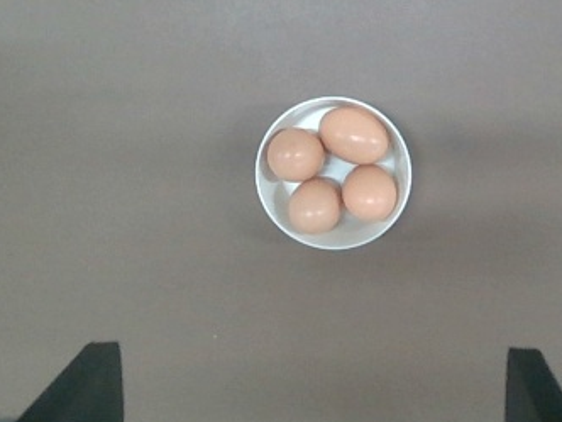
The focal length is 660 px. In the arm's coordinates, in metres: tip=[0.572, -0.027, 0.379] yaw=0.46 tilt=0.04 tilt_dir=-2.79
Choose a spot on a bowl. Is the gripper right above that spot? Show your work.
Bowl: pixel (352, 233)
Going straight down, the gripper lands at: (360, 153)
Offset right in the image ≈ -0.007 m
Offset up in the image ≈ -0.064 m
Image right, in the arm's axes = (cos(yaw), sin(yaw)) = (cos(0.46), sin(0.46)) = (0.896, 0.444)
Image up, in the arm's axes = (-sin(yaw), cos(yaw)) = (-0.444, 0.896)
Move = offset right × image right + offset up × image up = -0.007 × (0.896, 0.444) + (-0.064) × (-0.444, 0.896) = (0.022, -0.060) m
New position = tip + move = (0.572, -0.027) + (0.022, -0.060) = (0.594, -0.087) m
Length of the move = √(0.022² + (-0.060)²) = 0.064 m
Lined up (within 0.02 m)? 0.064 ≥ 0.02, so no
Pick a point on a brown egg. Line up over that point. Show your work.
Brown egg: pixel (368, 185)
Going straight down, the gripper lands at: (360, 153)
Offset right in the image ≈ 0.006 m
Offset up in the image ≈ -0.024 m
Image right, in the arm's axes = (cos(yaw), sin(yaw)) = (cos(0.46), sin(0.46)) = (0.896, 0.444)
Image up, in the arm's axes = (-sin(yaw), cos(yaw)) = (-0.444, 0.896)
Move = offset right × image right + offset up × image up = 0.006 × (0.896, 0.444) + (-0.024) × (-0.444, 0.896) = (0.016, -0.019) m
New position = tip + move = (0.572, -0.027) + (0.016, -0.019) = (0.588, -0.046) m
Length of the move = √(0.016² + (-0.019)²) = 0.025 m
Lined up before the move (within 0.02 m)? 0.025 ≥ 0.02, so no
